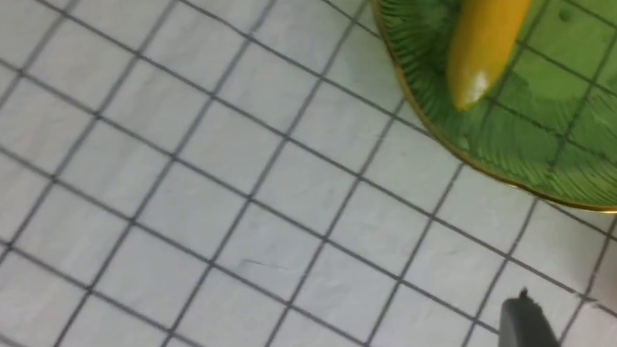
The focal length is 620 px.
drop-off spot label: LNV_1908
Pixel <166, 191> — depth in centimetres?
about 35.1 cm
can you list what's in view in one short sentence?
there's a green dish with a smooth yellow-orange object in it, a white surface with a dark grid, and a dark gripper tip at the bottom edge.
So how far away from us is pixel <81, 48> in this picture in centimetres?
about 36.9 cm
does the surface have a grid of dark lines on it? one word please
yes
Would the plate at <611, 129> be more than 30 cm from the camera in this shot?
yes
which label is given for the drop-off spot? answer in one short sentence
the drop-off spot is labeled LNV_1908.
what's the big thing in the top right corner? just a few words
a green glassy dish
